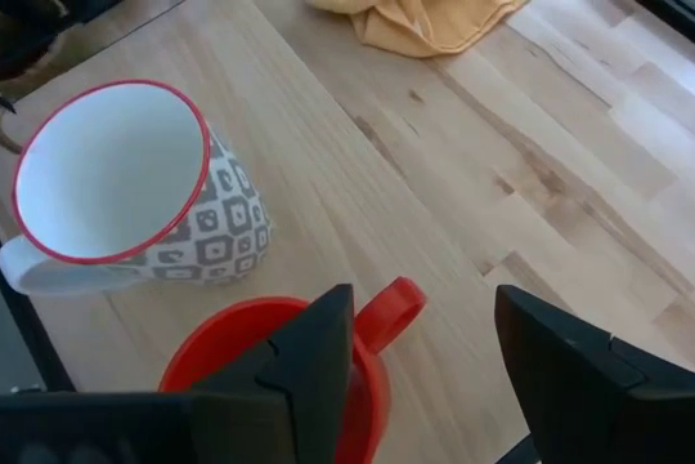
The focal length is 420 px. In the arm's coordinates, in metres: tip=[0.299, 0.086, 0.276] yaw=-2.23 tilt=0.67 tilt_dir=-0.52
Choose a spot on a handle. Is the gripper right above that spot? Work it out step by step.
Handle: at (393, 308)
Spot straight below the gripper: (442, 335)
Offset right in the picture ≈ -0.019 m
Offset up in the picture ≈ 0.007 m
Picture right, in the arm's axes = (cos(yaw), sin(yaw)) = (cos(-2.23), sin(-2.23)) = (-0.612, -0.790)
Picture up, in the arm's axes = (-sin(yaw), cos(yaw)) = (0.790, -0.612)
Move = offset right * picture right + offset up * picture up = -0.019 * (-0.612, -0.790) + 0.007 * (0.790, -0.612) = (0.017, 0.011) m
Goal = tip + move = (0.299, 0.086) + (0.017, 0.011) = (0.316, 0.097) m
Distance to move = sqrt(0.017^2 + 0.011^2) = 0.02025 m
Lined up (within 0.02 m)? 0.02025 >= 0.02, so no
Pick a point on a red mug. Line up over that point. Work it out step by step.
Red mug: at (245, 324)
Spot straight below the gripper: (442, 335)
Offset right in the picture ≈ -0.081 m
Offset up in the picture ≈ 0.000 m
Picture right, in the arm's axes = (cos(yaw), sin(yaw)) = (cos(-2.23), sin(-2.23)) = (-0.612, -0.790)
Picture up, in the arm's axes = (-sin(yaw), cos(yaw)) = (0.790, -0.612)
Move = offset right * picture right + offset up * picture up = -0.081 * (-0.612, -0.790) + 0.000 * (0.790, -0.612) = (0.050, 0.064) m
Goal = tip + move = (0.299, 0.086) + (0.050, 0.064) = (0.349, 0.150) m
Distance to move = sqrt(0.050^2 + 0.064^2) = 0.081 m
Lined up already (within 0.02 m)? 0.081 >= 0.02, so no
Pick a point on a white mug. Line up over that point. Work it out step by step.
White mug: at (135, 195)
Spot straight below the gripper: (442, 335)
Offset right in the picture ≈ -0.131 m
Offset up in the picture ≈ 0.054 m
Picture right, in the arm's axes = (cos(yaw), sin(yaw)) = (cos(-2.23), sin(-2.23)) = (-0.612, -0.790)
Picture up, in the arm's axes = (-sin(yaw), cos(yaw)) = (0.790, -0.612)
Move = offset right * picture right + offset up * picture up = -0.131 * (-0.612, -0.790) + 0.054 * (0.790, -0.612) = (0.123, 0.070) m
Goal = tip + move = (0.299, 0.086) + (0.123, 0.070) = (0.422, 0.156) m
Distance to move = sqrt(0.123^2 + 0.070^2) = 0.142 m
Lined up already (within 0.02 m)? 0.142 >= 0.02, so no
